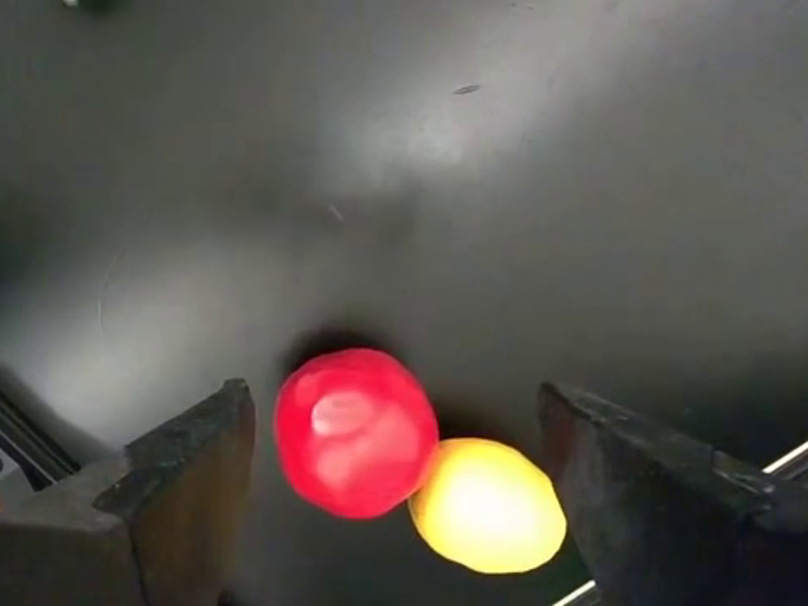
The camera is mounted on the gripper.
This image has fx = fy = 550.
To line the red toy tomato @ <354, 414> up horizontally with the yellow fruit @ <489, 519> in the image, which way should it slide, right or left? right
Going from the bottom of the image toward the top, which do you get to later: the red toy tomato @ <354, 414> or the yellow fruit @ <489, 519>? the red toy tomato
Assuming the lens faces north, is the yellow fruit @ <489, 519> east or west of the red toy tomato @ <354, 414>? east
